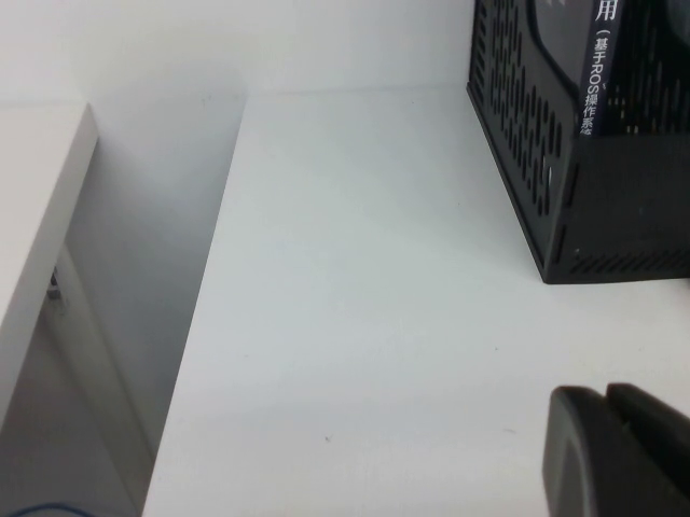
1. distance the spot at (576,374) and the spot at (143,187)
Measure in m.
0.485m
2. So how far away from us is the spot at (530,313) in this picture? Measure in m.
0.372m
3. the spot at (166,241) or the spot at (524,355) nearer to camera
The spot at (524,355)
4. Work out how far the spot at (235,246) is from the spot at (524,355). Measure in m.
0.198m
5. What's the range from the camera to the spot at (68,165)? Measure in m.
0.544m
